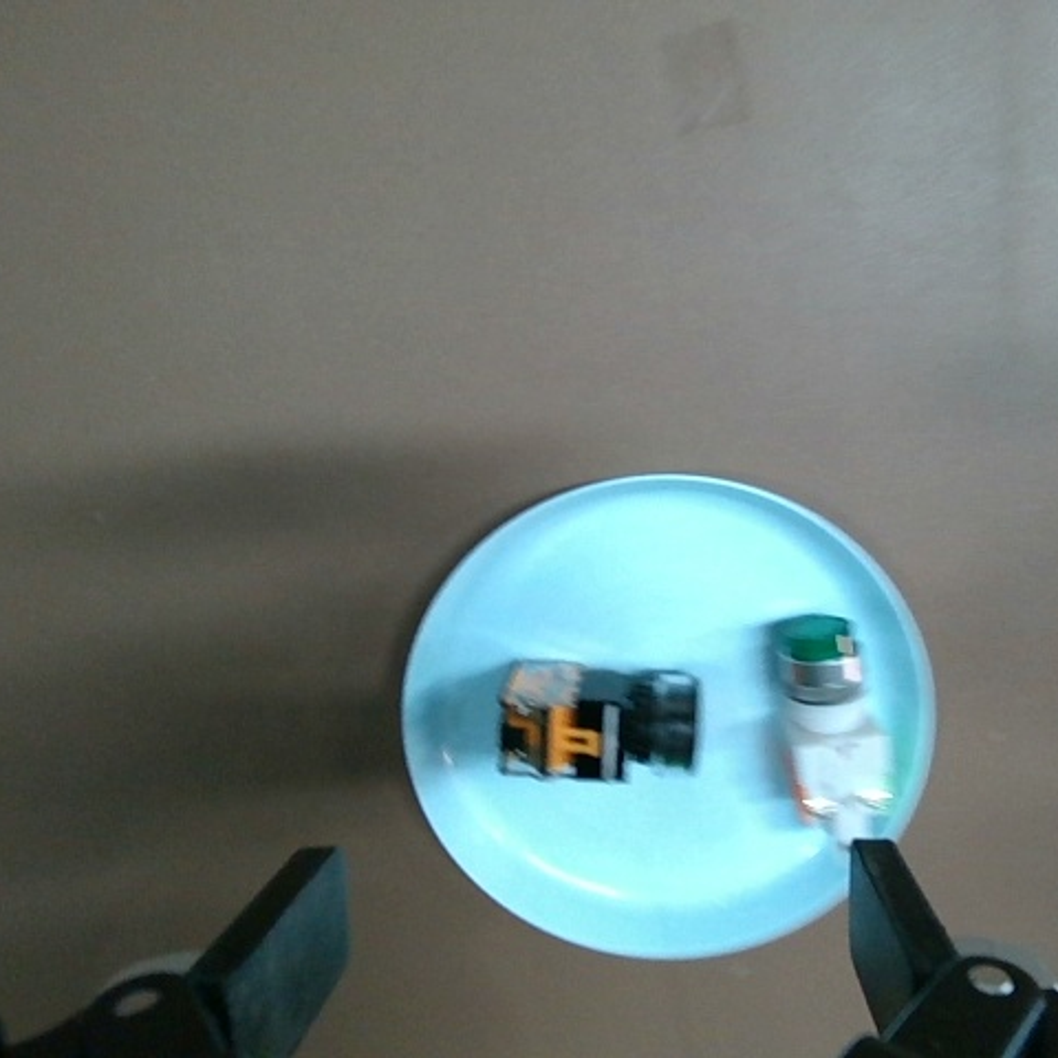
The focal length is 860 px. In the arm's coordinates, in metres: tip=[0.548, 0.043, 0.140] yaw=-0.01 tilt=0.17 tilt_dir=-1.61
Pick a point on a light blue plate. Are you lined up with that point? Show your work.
Light blue plate: pixel (666, 571)
Going straight down, the gripper lands at: (631, 609)
Offset right in the image ≈ 0.013 m
Offset up in the image ≈ 0.014 m
Image right, in the arm's axes = (cos(yaw), sin(yaw)) = (cos(-0.01), sin(-0.01)) = (1.000, -0.010)
Image up, in the arm's axes = (-sin(yaw), cos(yaw)) = (0.010, 1.000)
Move = offset right · image right + offset up · image up = 0.013 · (1.000, -0.010) + 0.014 · (0.010, 1.000) = (0.013, 0.014) m
Goal = tip + move = (0.548, 0.043) + (0.013, 0.014) = (0.561, 0.057) m
Length of the move = √(0.013² + 0.014²) = 0.019 m
Lined up (within 0.02 m)? 0.019 < 0.02, so yes
